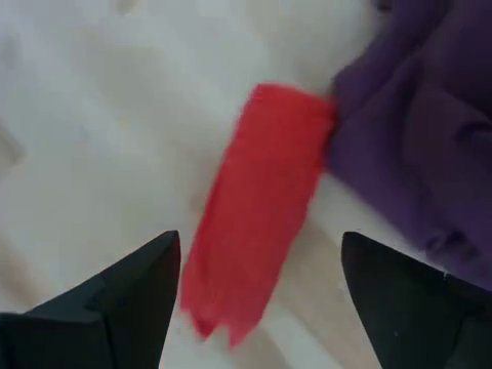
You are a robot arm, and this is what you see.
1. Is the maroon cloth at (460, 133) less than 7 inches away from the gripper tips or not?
yes
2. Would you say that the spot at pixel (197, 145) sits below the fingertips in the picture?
no
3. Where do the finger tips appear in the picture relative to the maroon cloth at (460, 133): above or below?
below
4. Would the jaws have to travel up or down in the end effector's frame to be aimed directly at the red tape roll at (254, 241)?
down
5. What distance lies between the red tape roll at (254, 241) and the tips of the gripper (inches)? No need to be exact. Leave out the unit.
2
